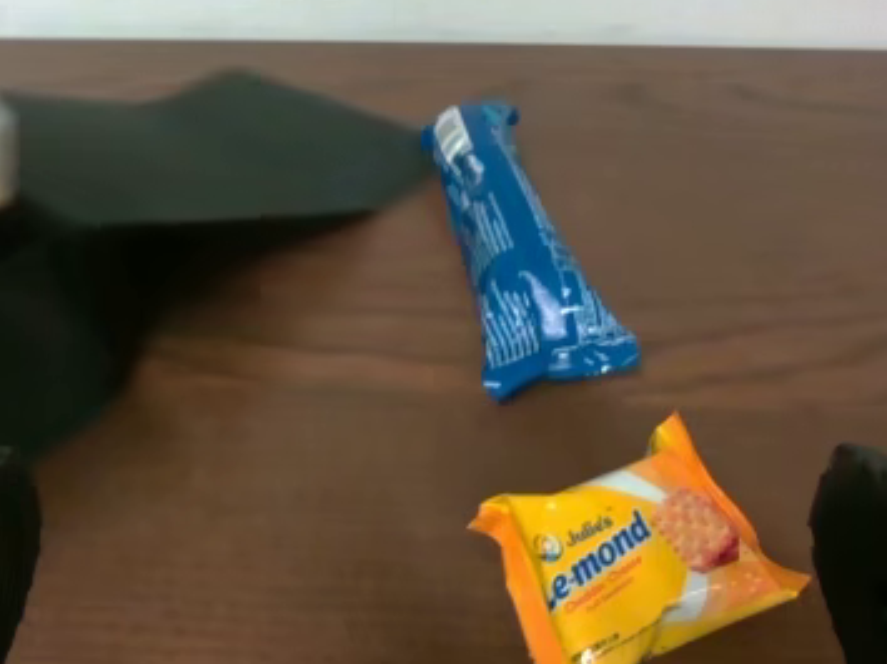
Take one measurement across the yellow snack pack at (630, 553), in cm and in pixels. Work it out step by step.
Physical size ≈ 7.4 cm
Endpoints: (517, 606), (735, 505)
Size in the image = √((735 - 517)² + (606 - 505)²) = 240 px
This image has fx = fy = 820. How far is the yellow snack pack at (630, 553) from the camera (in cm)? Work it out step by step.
Distance = focal length · physical size / size in the image = 820 · 7.4 / 240 = 25.3 cm
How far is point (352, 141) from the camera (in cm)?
47.8
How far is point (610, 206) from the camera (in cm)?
41.9
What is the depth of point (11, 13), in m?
0.635
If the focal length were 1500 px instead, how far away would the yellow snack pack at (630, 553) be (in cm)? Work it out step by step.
Distance = focal length · physical size / size in the image = 1500 · 7.4 / 240 = 46.2 cm
